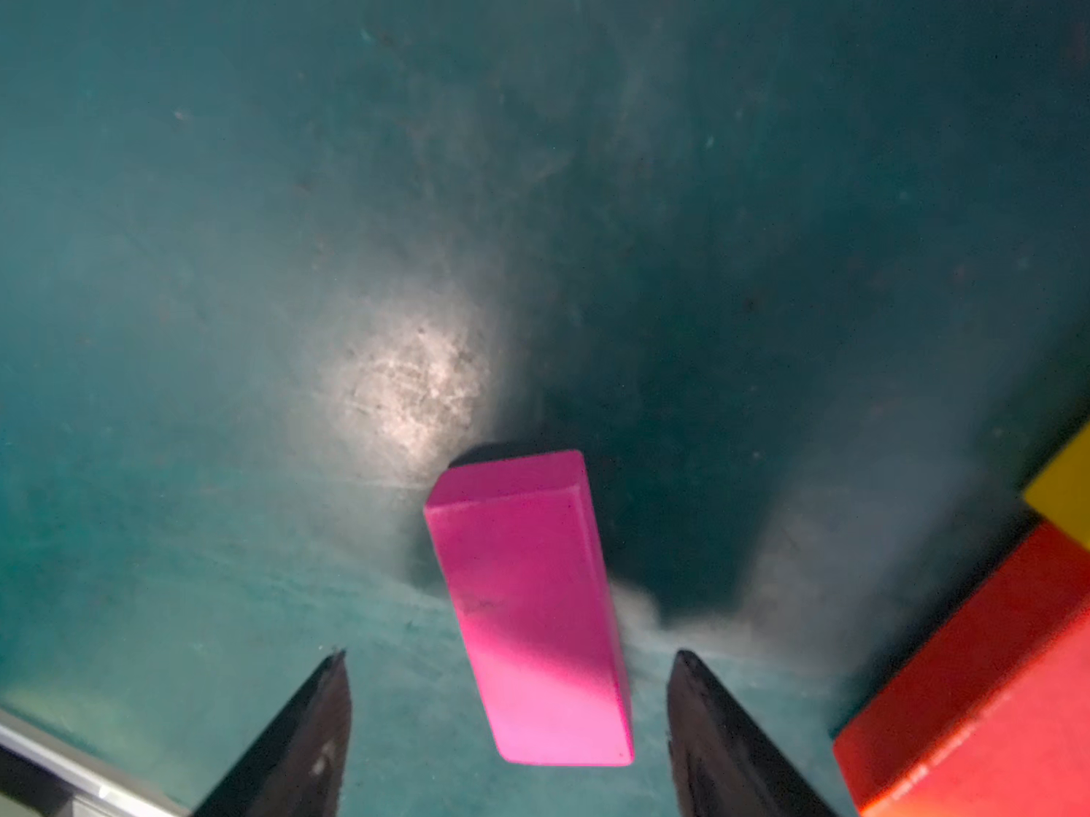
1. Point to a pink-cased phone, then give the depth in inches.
not in view
2. Give the pixel coordinates of the green table.
(99,302)
3. Locate the magenta block and estimate the distance from the camera (inches).
(527,606), 3.6 inches
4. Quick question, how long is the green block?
green block not visible
